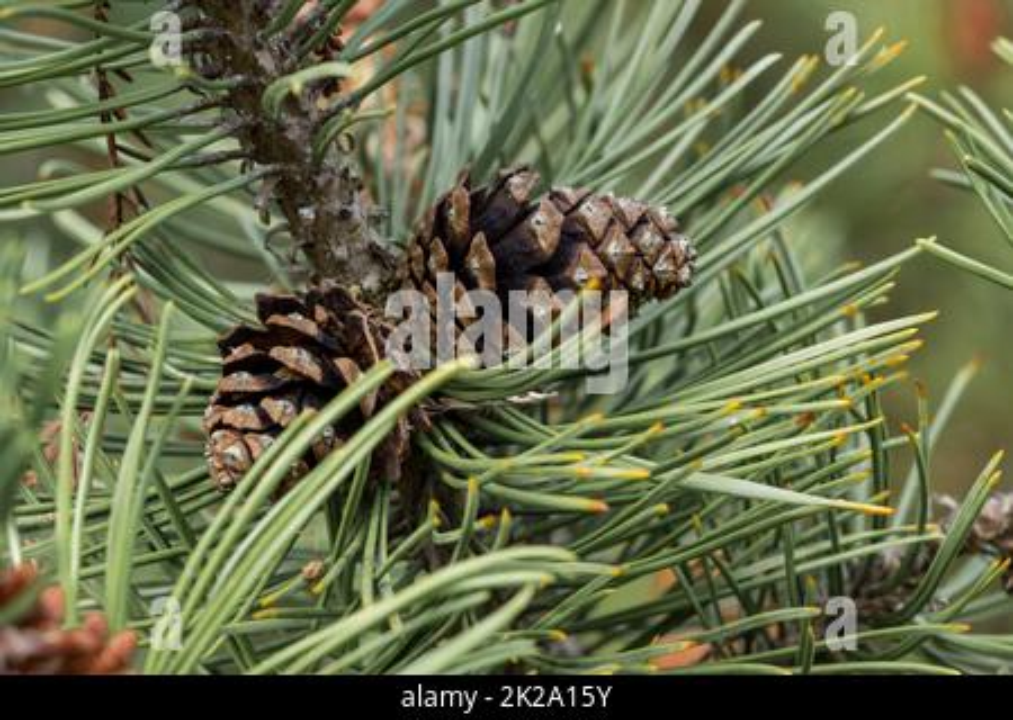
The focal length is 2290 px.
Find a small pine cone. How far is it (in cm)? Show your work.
Location: (548, 241)
Endpoints: (415, 232), (694, 250)
Apparent size = √((694 − 415)² + (250 − 232)²) = 280 px
Physical size ≈ 4.6 cm
Distance = focal length × physical size / apparent size = 2290 × 4.6 / 280 = 37.6 cm
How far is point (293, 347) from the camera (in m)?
0.364
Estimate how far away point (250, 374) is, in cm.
36.4
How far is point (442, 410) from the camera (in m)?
0.376
